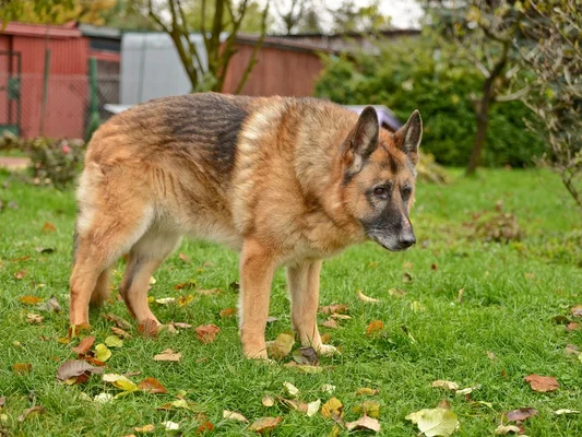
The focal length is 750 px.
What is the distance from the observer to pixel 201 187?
5208 millimetres

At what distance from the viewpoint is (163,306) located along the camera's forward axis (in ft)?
19.5

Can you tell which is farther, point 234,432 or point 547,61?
point 547,61

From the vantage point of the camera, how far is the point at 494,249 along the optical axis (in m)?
8.48

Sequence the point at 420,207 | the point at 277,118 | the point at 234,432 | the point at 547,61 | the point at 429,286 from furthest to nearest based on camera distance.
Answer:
1. the point at 420,207
2. the point at 547,61
3. the point at 429,286
4. the point at 277,118
5. the point at 234,432

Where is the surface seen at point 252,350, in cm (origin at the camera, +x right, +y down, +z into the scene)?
(-25, 84, 482)

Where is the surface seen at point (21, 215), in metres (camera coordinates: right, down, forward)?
(-3.31, -0.03, 9.20)

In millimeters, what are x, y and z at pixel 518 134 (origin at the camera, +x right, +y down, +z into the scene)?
(6595, -2425, 21831)

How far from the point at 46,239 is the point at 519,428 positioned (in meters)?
5.40

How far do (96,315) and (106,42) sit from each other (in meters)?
21.4

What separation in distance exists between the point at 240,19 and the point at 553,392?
9.66 m

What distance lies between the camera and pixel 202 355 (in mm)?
4685

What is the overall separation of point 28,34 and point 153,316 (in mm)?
19987

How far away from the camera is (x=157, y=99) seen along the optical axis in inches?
213

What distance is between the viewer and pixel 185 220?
525 centimetres

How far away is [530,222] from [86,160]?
7.89 meters

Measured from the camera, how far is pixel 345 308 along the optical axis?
5.85 metres

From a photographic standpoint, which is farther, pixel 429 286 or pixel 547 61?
pixel 547 61

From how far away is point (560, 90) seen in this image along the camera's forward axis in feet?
27.9

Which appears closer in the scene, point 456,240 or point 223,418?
point 223,418

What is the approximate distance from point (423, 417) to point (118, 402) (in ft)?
5.26

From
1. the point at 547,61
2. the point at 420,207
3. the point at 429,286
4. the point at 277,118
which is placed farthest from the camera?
the point at 420,207

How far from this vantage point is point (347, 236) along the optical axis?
4.85 m
